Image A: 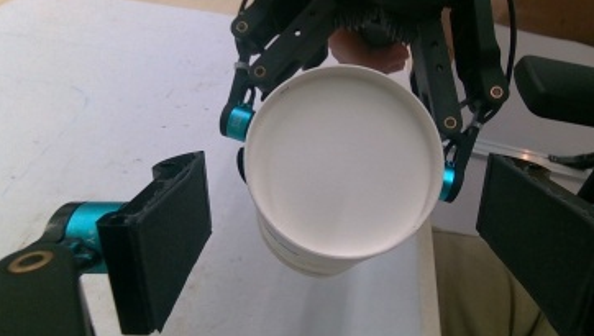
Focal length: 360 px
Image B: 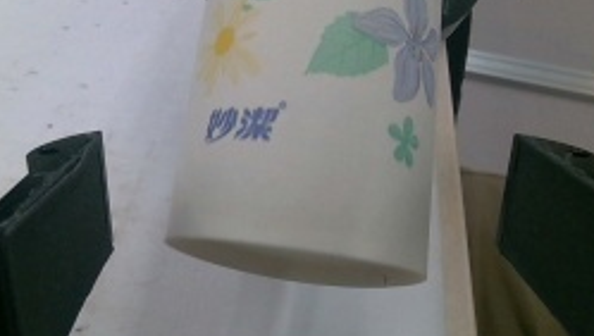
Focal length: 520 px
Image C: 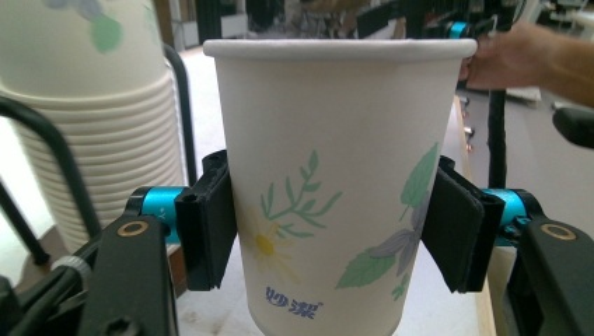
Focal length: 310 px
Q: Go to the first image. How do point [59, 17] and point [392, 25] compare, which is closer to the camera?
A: Point [392, 25]
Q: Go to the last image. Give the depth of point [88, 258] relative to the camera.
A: 64 mm
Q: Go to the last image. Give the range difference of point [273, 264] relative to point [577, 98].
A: -221 mm
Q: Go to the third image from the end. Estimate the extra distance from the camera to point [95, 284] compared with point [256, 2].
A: 68 mm
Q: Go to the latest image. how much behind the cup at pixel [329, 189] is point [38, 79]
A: 48 mm
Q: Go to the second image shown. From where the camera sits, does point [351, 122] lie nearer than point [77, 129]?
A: Yes
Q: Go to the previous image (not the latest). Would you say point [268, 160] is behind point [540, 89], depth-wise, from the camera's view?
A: No
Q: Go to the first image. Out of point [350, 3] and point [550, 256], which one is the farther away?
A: Point [350, 3]
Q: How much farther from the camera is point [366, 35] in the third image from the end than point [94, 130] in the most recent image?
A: 70 mm
